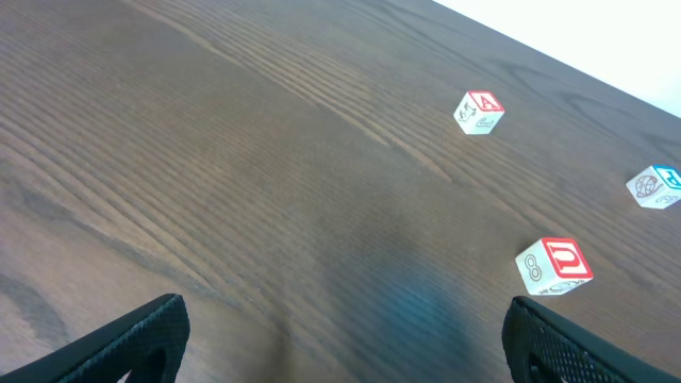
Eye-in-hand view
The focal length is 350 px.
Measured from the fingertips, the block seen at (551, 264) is 196 mm away.
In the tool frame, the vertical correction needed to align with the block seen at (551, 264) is 73 mm down.
